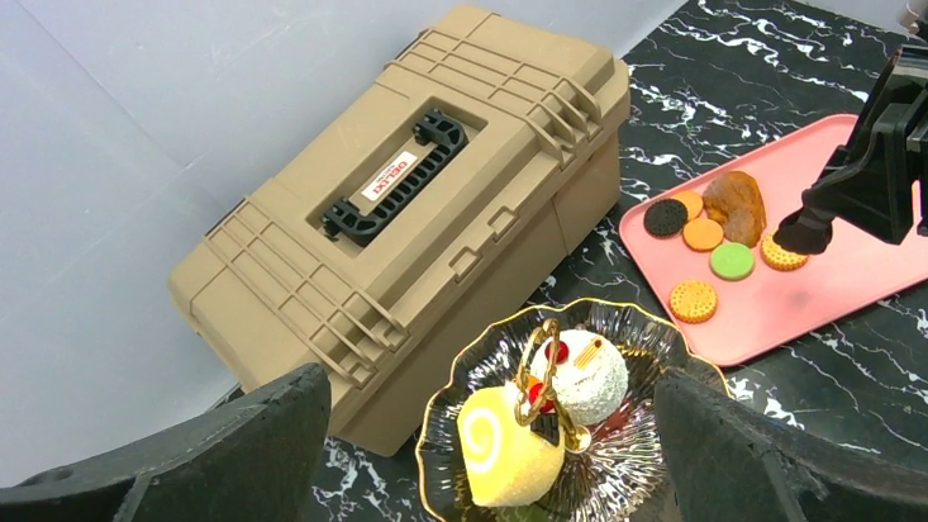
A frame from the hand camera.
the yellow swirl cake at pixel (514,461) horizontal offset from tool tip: Right 1 cm
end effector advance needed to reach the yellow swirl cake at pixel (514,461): 3 cm
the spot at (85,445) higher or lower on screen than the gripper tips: Lower
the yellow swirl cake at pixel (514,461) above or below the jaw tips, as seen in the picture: Below
